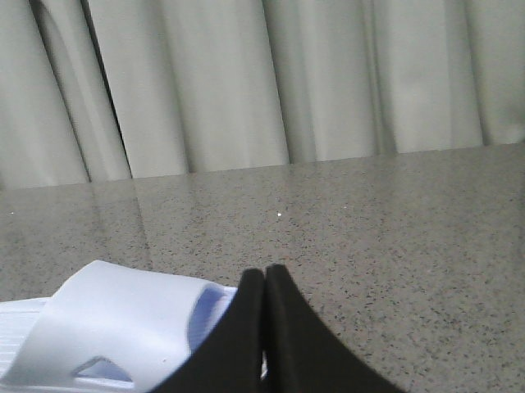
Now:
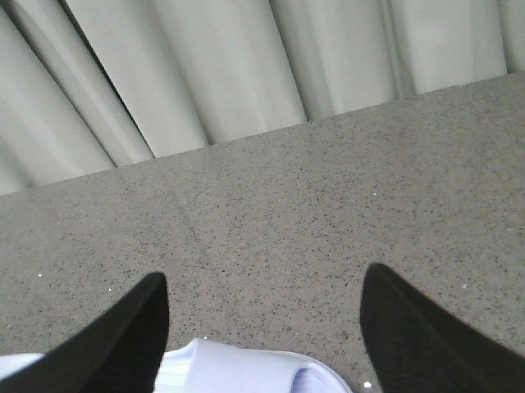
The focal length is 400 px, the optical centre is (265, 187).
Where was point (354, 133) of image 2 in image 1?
[333, 171]
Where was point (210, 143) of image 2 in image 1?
[191, 171]
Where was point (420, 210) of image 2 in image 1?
[388, 219]
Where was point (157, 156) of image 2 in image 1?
[135, 177]
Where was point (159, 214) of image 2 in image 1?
[119, 212]
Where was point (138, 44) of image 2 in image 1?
[144, 60]
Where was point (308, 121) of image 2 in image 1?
[291, 163]
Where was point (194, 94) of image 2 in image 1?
[185, 121]
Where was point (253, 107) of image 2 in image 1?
[240, 142]
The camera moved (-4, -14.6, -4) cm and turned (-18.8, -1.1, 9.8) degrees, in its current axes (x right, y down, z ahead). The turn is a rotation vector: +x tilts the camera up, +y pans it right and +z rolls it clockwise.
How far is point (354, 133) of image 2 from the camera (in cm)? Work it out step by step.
In image 1: (333, 171)
Lens distortion: small
Without the rotation = (333, 171) rotated by (18.8, 1.1, -9.8) degrees = (331, 20)
Shift in y = 20 − 133 = -113 px
Pixels from centre = 20 − 187 = -167 px
Depth = (focal length × move down − pixels from centre × move ahead) ÷ shift = (400 × (-14.6) − (-167) × (-4)) ÷ (-113) = (-5840 − 668) ÷ (-113) = -6508 ÷ (-113) = 57.6 cm
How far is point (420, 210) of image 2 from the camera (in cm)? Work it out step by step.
In image 1: (388, 219)
Lens distortion: small
Without the rotation = (388, 219) rotated by (18.8, 1.1, -9.8) degrees = (393, 62)
Shift in y = 62 − 210 = -148 px
Pixels from centre = 62 − 187 = -125 px
Depth = (focal length × move down − pixels from centre × move ahead) ÷ shift = (400 × (-14.6) − (-125) × (-4)) ÷ (-148) = (-5840 − 500) ÷ (-148) = -6340 ÷ (-148) = 42.8 cm
